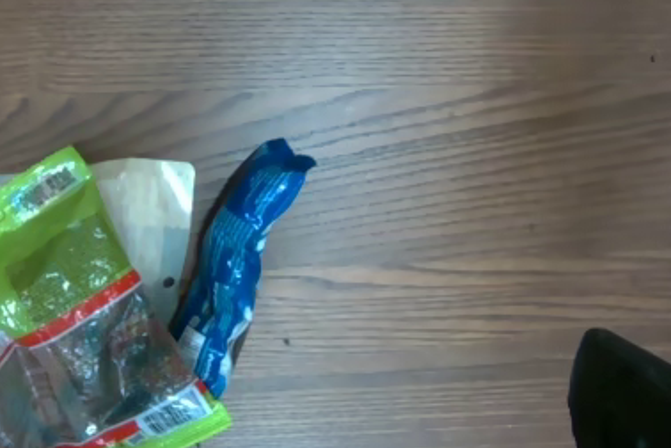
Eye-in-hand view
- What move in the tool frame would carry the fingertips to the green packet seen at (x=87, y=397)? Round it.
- You'd move 0.09 metres left, 0.19 metres down and 0.16 metres forward.
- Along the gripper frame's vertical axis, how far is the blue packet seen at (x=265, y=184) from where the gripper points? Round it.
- The gripper's vertical error to the blue packet seen at (x=265, y=184), expressed in its own frame, is 0.09 metres down.
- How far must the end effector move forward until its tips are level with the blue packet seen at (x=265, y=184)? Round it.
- Estimated 0.23 metres.
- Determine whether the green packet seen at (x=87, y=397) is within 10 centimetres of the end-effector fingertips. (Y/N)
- N.
